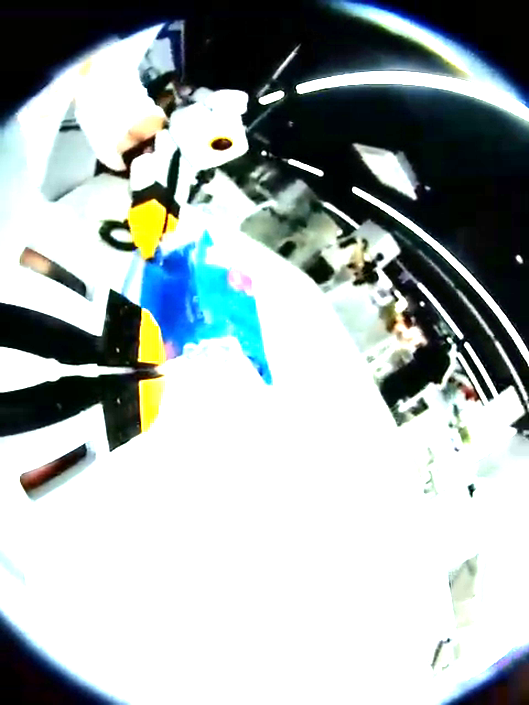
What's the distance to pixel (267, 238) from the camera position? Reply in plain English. The camera is 4.36 m from pixel (267, 238).
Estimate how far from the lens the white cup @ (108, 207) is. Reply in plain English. Somewhere near 0.31 m.
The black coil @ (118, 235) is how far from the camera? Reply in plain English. Somewhere near 0.35 m.
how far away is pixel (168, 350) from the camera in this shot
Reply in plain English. Around 0.12 m.
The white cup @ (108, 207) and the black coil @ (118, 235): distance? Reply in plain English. It comes to 0.08 m.
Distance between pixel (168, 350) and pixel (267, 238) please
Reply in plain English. Just about 4.98 m.
